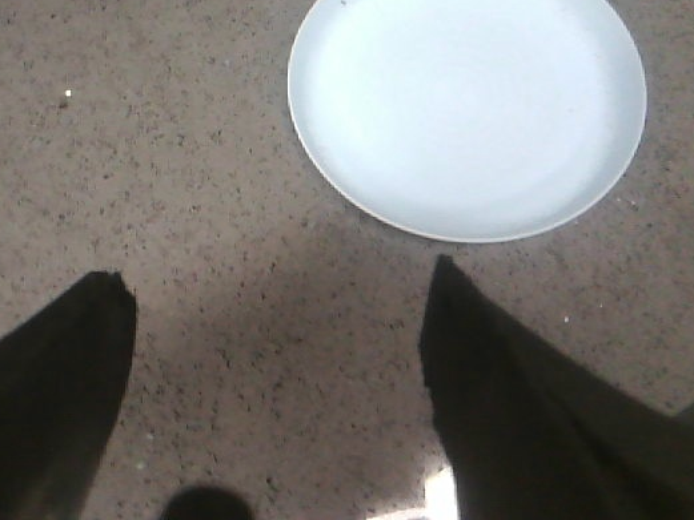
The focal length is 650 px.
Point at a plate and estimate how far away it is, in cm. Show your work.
Position in the image: (468, 88)
Opposite edges: (288, 90), (645, 90)
Size in pixels = 645 - 288 = 357 px
True size ≈ 18.1 cm
Distance = focal length × true size / size in pixels = 650 × 18.1 / 357 = 33.0 cm
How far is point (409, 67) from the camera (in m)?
0.367
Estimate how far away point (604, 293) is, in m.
0.316
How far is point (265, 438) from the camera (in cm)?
30.3
